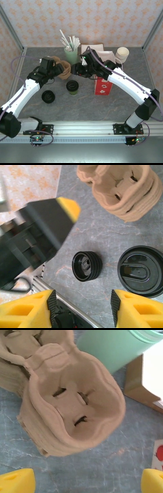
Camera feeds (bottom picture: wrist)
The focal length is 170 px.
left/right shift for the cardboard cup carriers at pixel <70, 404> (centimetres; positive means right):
-2.3
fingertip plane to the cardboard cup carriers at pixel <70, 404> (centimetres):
14.1
